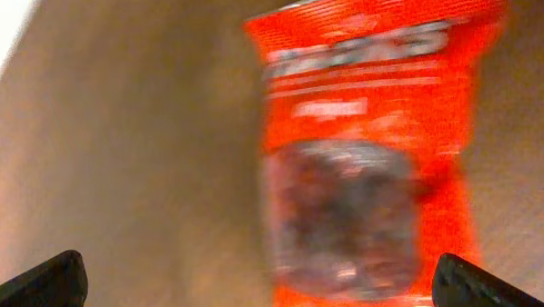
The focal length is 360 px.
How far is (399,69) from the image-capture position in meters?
0.180

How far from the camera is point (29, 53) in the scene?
0.318m

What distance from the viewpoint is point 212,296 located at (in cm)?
22.7

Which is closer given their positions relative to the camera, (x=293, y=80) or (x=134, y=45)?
(x=293, y=80)

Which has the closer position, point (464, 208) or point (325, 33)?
point (464, 208)

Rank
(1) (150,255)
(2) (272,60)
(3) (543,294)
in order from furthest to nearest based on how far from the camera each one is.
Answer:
(1) (150,255) → (2) (272,60) → (3) (543,294)

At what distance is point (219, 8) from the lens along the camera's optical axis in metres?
0.238

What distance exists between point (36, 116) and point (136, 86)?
11.8 cm

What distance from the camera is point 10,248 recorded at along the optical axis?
30.9 cm

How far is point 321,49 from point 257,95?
49 millimetres

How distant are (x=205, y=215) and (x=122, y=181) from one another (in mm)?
76

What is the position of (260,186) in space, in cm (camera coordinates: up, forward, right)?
(-2.0, 21.9, -0.7)

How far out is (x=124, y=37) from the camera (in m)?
0.271

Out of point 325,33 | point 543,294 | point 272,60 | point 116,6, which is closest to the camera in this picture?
point 543,294

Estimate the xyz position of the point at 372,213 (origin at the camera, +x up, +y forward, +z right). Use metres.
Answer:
(-0.029, 0.183, 0.050)

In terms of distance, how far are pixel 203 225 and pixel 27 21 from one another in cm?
26.9

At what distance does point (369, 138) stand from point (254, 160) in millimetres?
71

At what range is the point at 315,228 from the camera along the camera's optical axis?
19.4 cm

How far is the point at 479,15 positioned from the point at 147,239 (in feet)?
0.777

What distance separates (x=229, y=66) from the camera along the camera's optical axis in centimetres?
23.3

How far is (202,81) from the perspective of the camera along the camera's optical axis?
240 mm

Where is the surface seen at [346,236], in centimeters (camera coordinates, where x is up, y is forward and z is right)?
(-4.2, 18.7, 3.8)
